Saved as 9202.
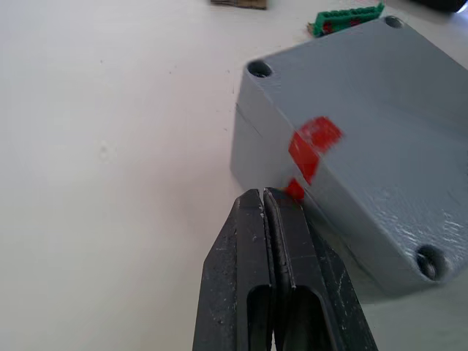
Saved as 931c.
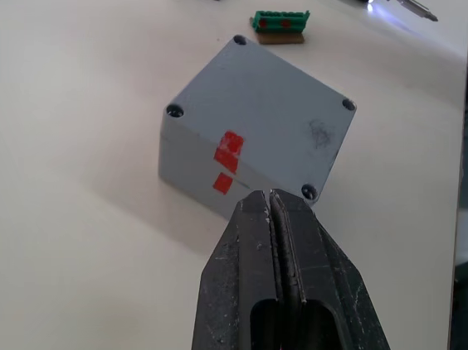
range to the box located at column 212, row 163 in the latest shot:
15 cm
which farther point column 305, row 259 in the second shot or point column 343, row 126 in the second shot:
point column 343, row 126 in the second shot
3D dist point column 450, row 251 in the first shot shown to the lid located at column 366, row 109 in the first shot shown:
4 cm
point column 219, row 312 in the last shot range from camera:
6 cm
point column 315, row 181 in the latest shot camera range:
14 cm
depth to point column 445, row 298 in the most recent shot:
19 cm
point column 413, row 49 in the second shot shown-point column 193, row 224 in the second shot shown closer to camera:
point column 193, row 224 in the second shot shown
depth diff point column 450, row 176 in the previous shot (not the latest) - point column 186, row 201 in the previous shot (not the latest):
-5 cm
